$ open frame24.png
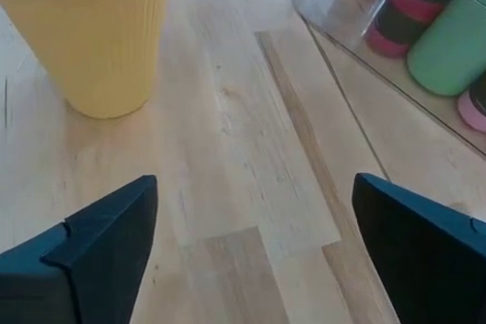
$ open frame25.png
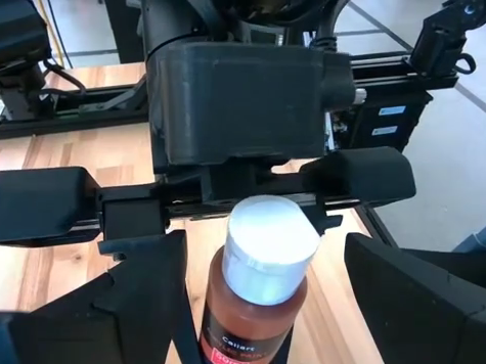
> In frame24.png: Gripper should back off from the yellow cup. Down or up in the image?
down
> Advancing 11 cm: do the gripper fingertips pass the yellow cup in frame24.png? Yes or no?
yes
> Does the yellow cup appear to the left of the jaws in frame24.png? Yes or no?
yes
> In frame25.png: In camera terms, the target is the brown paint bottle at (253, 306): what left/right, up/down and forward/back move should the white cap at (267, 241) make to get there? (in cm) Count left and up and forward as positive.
0.4, -2.1, 0.8
